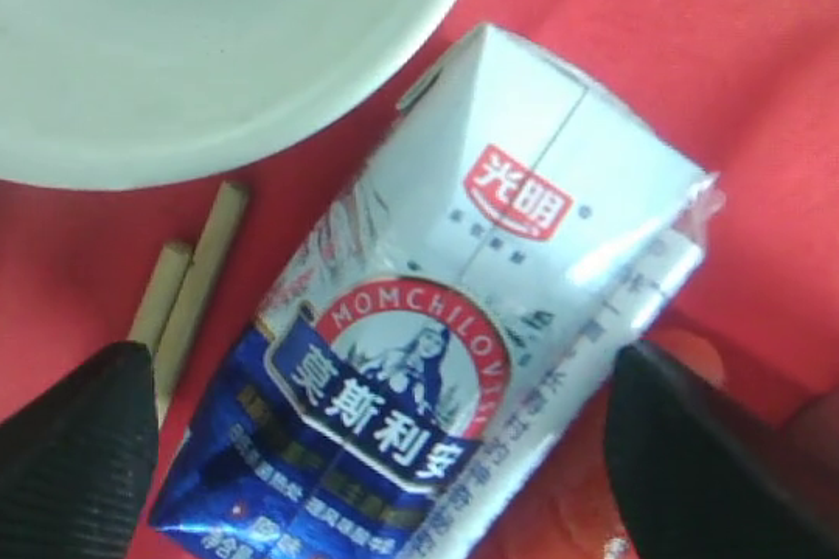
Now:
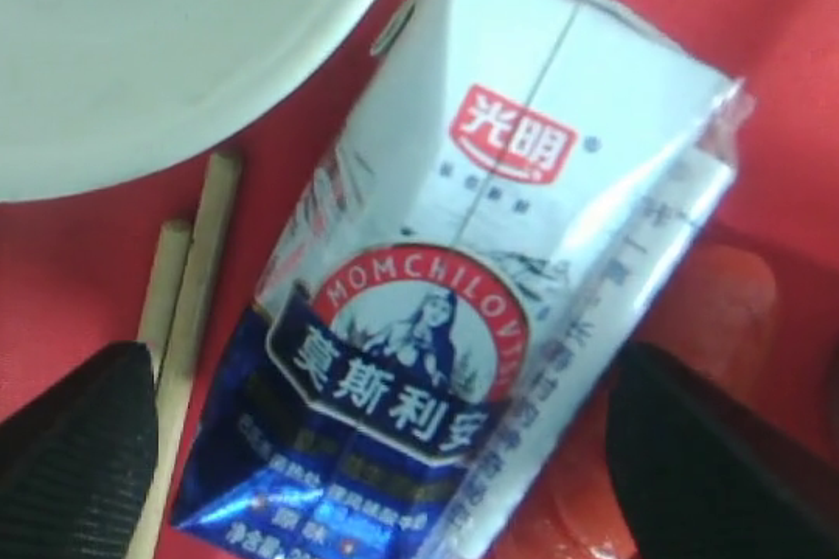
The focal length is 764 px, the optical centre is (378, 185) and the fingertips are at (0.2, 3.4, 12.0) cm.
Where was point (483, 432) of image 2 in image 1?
[457, 465]
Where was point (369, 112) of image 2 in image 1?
[391, 157]
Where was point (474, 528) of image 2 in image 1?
[436, 558]
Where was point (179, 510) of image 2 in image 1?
[160, 512]
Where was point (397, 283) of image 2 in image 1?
[398, 313]
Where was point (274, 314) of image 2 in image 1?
[276, 331]
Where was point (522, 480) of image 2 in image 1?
[485, 517]
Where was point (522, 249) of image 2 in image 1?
[514, 297]
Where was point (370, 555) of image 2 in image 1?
out of view
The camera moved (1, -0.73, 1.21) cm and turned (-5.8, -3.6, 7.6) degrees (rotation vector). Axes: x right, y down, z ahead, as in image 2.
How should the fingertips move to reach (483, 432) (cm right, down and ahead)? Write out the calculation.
In image 1: (457, 465)
Lens distortion: small
Without the rotation = (457, 465) rotated by (5.8, 3.6, -7.6) degrees = (533, 367)
Disparity in y = 367 - 432 = -65 px
Pixels from centre = 367 - 185 = 182 px
Depth = (focal length * move down - pixels from centre * move ahead) / disparity = (764 * (-0.73) - 182 * 1.21) / (-65) = (-557.72 - 220.22) / (-65) = -777.94 / (-65) = 12.0 cm
Right of the camera = (x - centre x) * depth / focal length = (483 - 378) * 12.0 / 764 = 1.6 cm
Down from the camera = (y - centre y) * depth / focal length = (432 - 185) * 12.0 / 764 = 3.9 cm
Offset = (right, down, depth) - fingertips = (1.6, 3.9, 12.0) - (0.2, 3.4, 12.0) = (1.4, 0.5, 0.0) cm
If I closed now, would that point be between the fingertips? yes
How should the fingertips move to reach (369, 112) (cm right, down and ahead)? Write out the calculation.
In image 1: (391, 157)
Lens distortion: small
Without the rotation = (391, 157) rotated by (5.8, 3.6, -7.6) degrees = (430, 74)
Disparity in x = 430 - 369 = 61 px
Pixels from centre = 430 - 378 = 52 px
Depth = (focal length * move right - pixels from centre * move ahead) / disparity = (764 * 1 - 52 * 1.21) / 61 = (764 - 62.92) / 61 = 701.08 / 61 = 11.5 cm
Right of the camera = (x - centre x) * depth / focal length = (369 - 378) * 11.5 / 764 = -0.1 cm
Down from the camera = (y - centre y) * depth / focal length = (112 - 185) * 11.5 / 764 = -1.1 cm
Offset = (right, down, depth) - fingertips = (-0.1, -1.1, 11.5) - (0.2, 3.4, 12.0) = (-0.3, -4.5, -0.5) cm
If I closed now, would that point be between the fingertips? no
